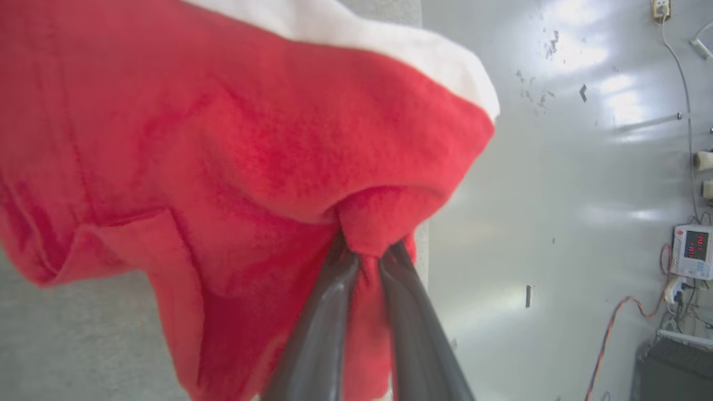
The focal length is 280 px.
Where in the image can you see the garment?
(234, 144)

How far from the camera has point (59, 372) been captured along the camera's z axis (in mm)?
107

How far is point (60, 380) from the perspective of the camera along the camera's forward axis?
0.108 meters
